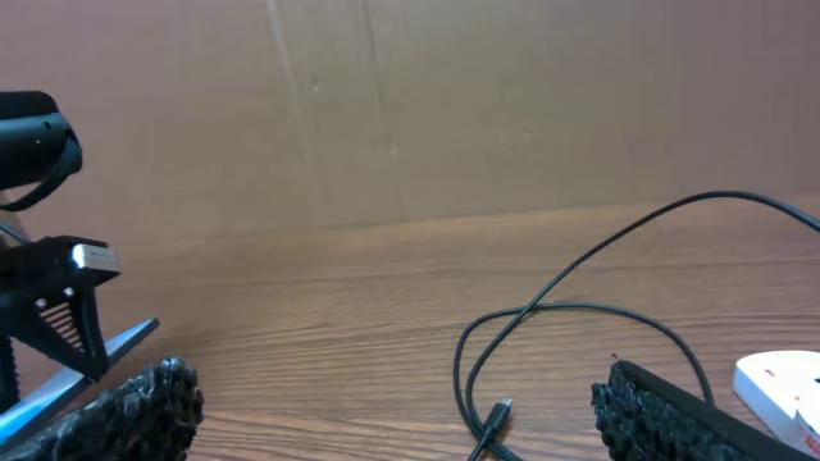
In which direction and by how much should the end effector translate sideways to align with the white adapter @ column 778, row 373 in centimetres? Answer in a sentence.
Taken left-right from the claw, the white adapter @ column 778, row 373 is located 24.0 centimetres to the right.

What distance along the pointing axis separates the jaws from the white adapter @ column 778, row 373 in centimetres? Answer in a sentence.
The fingertips would draw level with the white adapter @ column 778, row 373 after a forward move of 13.4 centimetres.

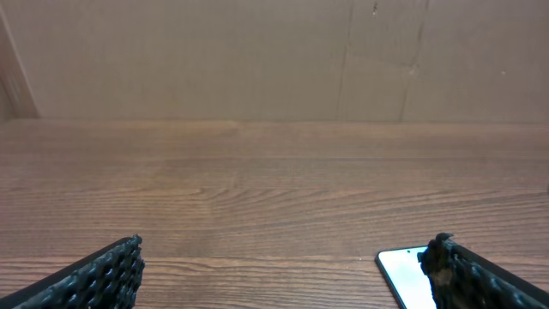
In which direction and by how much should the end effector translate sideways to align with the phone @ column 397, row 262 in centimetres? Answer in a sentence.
Taken left-right from the claw, the phone @ column 397, row 262 is located 13.1 centimetres to the right.

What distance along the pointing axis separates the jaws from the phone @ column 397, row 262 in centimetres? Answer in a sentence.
The fingertips would draw level with the phone @ column 397, row 262 after a forward move of 14.5 centimetres.

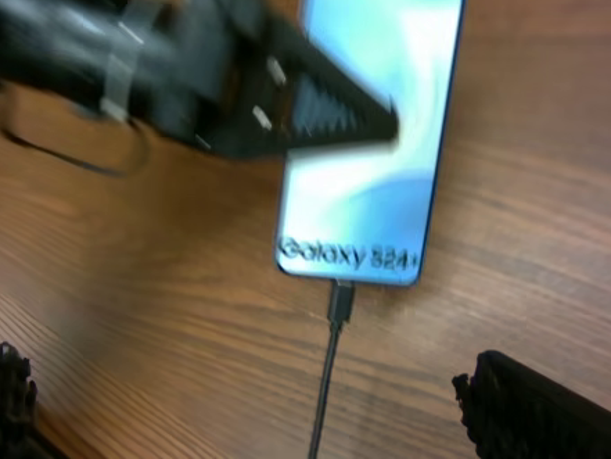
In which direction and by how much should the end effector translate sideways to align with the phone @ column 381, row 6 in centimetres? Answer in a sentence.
Taken left-right from the claw, the phone @ column 381, row 6 is located 5.8 centimetres to the right.

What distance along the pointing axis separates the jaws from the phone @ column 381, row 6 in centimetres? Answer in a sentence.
The fingertips would draw level with the phone @ column 381, row 6 after a forward move of 16.1 centimetres.

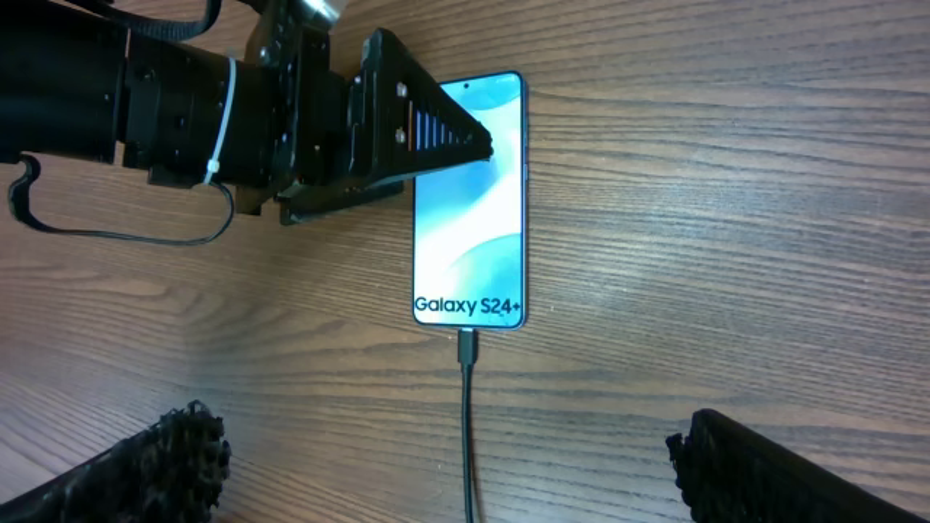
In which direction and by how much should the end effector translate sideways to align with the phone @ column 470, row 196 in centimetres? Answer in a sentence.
Taken left-right from the claw, the phone @ column 470, row 196 is located 0.4 centimetres to the right.

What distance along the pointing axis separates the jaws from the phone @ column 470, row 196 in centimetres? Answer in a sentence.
The fingertips would draw level with the phone @ column 470, row 196 after a forward move of 21.6 centimetres.

